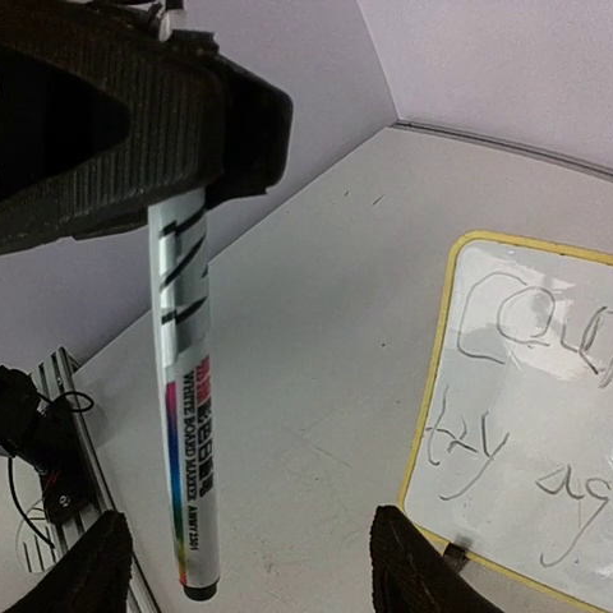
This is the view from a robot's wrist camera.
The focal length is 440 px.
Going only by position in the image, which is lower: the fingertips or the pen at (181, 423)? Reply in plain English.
The fingertips are lower in the image.

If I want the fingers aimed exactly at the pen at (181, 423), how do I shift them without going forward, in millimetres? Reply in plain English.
Before approaching the pen at (181, 423), the arm must first move 15 mm left and 34 mm up.

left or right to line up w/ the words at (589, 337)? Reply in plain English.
For alignment with the words at (589, 337), the direction of travel is right.

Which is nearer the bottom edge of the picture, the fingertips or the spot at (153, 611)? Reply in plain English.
The spot at (153, 611) is nearer the bottom of the picture than the fingertips.

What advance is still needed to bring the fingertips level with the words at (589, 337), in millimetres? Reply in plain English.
The fingertips would come level with the words at (589, 337) after a forward move of 95 mm.

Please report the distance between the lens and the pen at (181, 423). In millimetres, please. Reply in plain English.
The pen at (181, 423) lies at roughly 78 mm from the camera.

